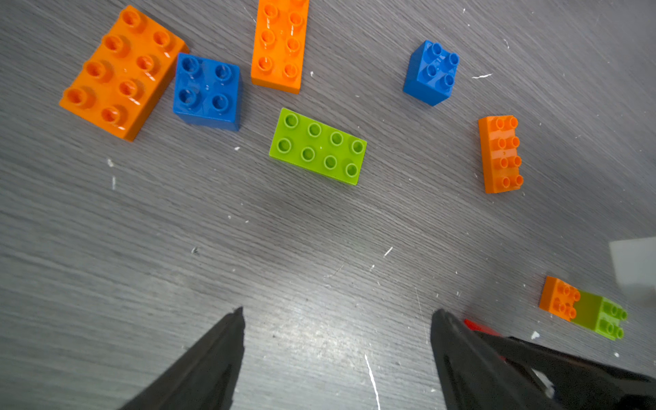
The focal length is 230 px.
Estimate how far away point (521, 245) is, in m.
0.22
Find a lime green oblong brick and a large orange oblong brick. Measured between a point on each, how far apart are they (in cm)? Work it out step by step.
Lime green oblong brick: at (308, 144), depth ≈ 15.4 cm
Large orange oblong brick: at (119, 86), depth ≈ 12.0 cm
Offset across the image ≈ 9.8 cm
Depth offset = 15.4 - 12.0 = 3.4 cm
Straight-line distance = √(offset across the image² + depth offset²) = √(9.8² + 3.4²) = 10.4 cm
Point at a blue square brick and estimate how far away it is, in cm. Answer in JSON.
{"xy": [208, 80], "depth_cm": 12.8}
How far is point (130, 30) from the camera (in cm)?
12.4
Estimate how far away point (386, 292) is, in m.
0.18
